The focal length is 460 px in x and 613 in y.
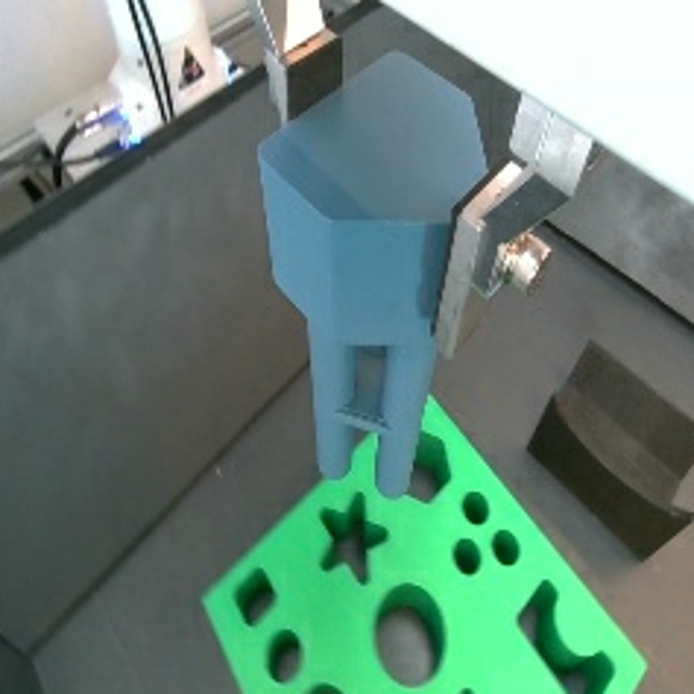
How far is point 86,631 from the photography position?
1.265 feet

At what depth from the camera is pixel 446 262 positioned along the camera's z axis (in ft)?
0.43

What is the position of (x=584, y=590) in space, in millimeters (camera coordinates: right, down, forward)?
(180, 138, 345)

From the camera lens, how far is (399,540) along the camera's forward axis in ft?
1.20

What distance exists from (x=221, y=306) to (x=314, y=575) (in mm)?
210

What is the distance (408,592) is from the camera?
1.202 feet

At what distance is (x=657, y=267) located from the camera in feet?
1.71

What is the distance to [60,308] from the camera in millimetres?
377

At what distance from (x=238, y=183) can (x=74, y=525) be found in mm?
273

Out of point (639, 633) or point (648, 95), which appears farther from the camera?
point (639, 633)

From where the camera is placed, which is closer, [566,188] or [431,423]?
[566,188]

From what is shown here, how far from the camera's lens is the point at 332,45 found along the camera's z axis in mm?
149

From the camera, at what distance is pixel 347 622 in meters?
0.34

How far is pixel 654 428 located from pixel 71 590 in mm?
542

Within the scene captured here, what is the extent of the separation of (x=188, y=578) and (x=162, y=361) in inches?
5.78

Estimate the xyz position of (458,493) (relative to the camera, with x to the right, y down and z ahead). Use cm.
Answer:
(9.2, 9.1, 38.1)

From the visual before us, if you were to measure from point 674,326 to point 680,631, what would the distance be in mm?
258

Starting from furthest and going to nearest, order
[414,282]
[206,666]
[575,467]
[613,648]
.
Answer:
[575,467], [206,666], [613,648], [414,282]

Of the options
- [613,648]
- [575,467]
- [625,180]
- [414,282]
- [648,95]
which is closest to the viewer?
[648,95]

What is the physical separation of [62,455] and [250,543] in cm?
16.8

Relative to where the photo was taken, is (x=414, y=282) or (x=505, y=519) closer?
(x=414, y=282)

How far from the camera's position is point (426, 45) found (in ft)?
1.84

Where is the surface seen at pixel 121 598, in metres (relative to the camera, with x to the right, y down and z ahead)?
(-0.196, 0.164, 0.397)
